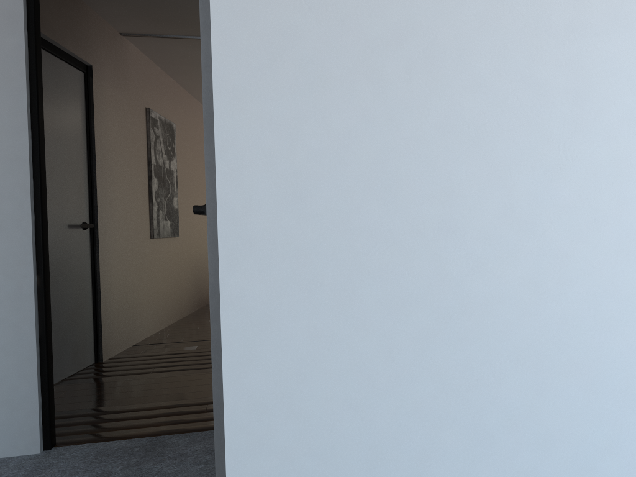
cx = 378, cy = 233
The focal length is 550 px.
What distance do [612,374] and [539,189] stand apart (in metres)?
0.38

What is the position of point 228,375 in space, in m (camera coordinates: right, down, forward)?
(-0.27, 0.26, 0.99)

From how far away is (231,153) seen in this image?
987 millimetres

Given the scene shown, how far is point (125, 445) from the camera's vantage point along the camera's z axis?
7.63 ft

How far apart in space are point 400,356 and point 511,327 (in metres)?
0.21

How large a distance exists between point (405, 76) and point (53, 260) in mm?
3136

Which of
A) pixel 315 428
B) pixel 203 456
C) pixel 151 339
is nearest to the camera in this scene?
pixel 315 428

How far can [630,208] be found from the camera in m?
1.04

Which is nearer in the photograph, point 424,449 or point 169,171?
point 424,449

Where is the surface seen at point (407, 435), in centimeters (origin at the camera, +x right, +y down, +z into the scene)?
(5, 37, 101)

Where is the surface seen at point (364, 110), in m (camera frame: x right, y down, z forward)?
(-0.02, -0.22, 1.00)

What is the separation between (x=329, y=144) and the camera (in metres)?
1.00

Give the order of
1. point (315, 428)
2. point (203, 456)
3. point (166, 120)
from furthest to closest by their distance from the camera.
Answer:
point (166, 120) → point (203, 456) → point (315, 428)

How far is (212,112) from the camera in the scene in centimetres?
157

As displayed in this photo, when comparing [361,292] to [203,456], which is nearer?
[361,292]

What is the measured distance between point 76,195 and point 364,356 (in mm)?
3347

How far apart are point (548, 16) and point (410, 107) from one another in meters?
0.31

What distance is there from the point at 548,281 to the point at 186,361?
3.33 meters

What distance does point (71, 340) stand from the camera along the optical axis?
11.6 feet

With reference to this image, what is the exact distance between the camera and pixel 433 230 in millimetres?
1013

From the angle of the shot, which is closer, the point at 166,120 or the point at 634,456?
the point at 634,456

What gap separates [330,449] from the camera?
1003 millimetres

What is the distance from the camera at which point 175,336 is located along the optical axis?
475cm
